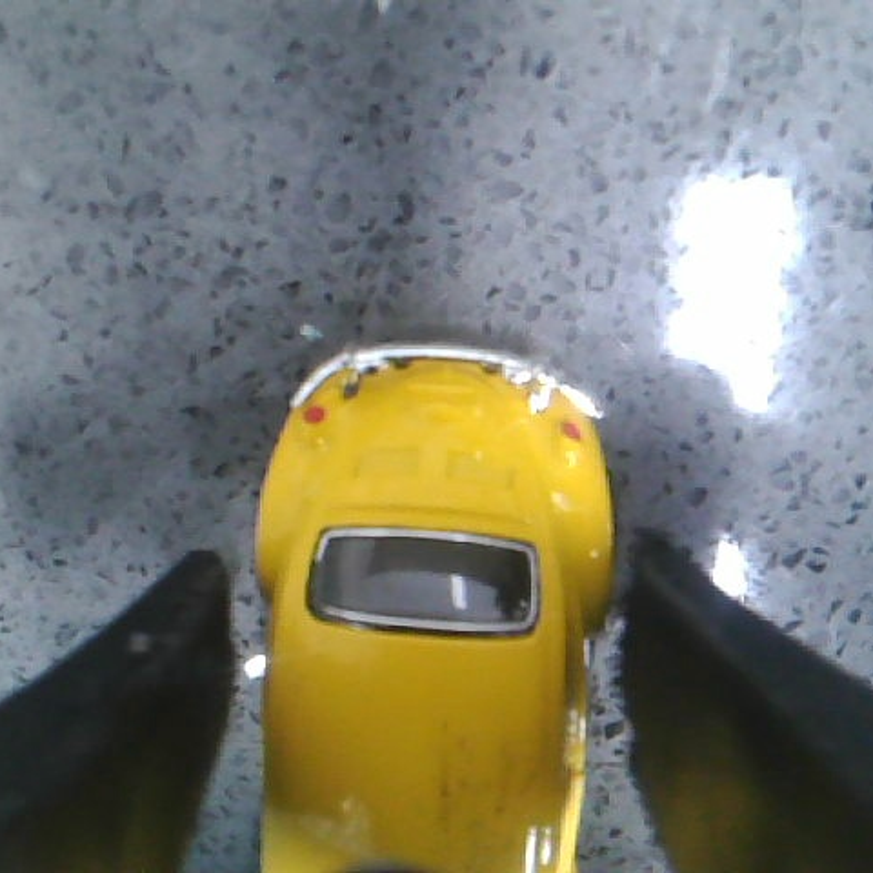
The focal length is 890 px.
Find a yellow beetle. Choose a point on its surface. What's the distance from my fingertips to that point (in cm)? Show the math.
Where the fingertips would meet: at (416, 655), depth: about 11.6 cm
Yellow beetle: at (437, 519), depth: about 9.6 cm
Forward = object depth - fingertip depth = 9.6 - 11.6 = -2.0 cm
Right of the fingertips: about 0.2 cm
Down from the fingertips: about -2.0 cm
Straight-line distance = sqrt(forward^2 + right^2 + down^2) = sqrt((-2.0)^2 + 0.2^2 + (-2.0)^2) = 2.8 cm
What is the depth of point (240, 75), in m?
0.117
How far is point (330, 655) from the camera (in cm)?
9.2
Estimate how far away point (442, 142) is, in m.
0.116
